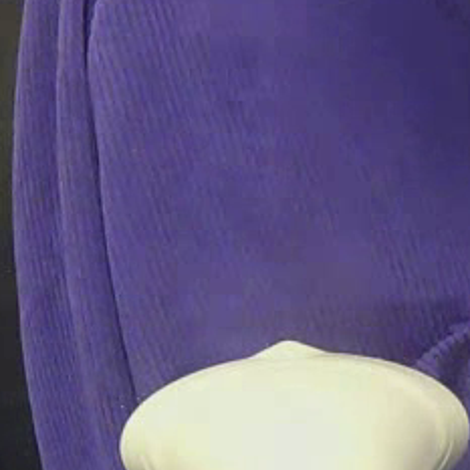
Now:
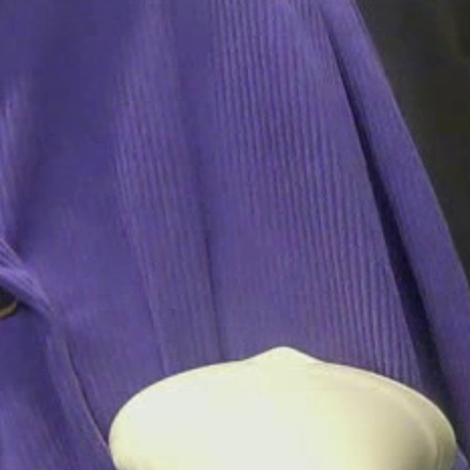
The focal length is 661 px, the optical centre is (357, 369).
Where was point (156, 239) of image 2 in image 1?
out of view
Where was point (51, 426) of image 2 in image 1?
out of view
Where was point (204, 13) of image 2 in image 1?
out of view
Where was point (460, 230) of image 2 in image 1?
out of view
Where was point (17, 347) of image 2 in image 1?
out of view
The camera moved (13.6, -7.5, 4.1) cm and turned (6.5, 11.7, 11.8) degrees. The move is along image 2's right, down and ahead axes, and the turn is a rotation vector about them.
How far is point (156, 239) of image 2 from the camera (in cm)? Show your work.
In image 1: out of view, so can't triangulate
Depth ≈ 19.2 cm
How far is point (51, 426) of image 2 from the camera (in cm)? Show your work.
In image 1: out of view, so can't triangulate
Depth ≈ 18.2 cm
